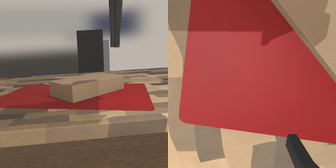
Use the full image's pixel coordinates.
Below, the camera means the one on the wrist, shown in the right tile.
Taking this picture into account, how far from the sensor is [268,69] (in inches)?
9.97

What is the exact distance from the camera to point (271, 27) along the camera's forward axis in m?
0.23

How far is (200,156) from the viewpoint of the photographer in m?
0.29

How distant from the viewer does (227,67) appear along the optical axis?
246 millimetres

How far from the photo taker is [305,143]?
305 millimetres

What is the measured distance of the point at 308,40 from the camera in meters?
0.20
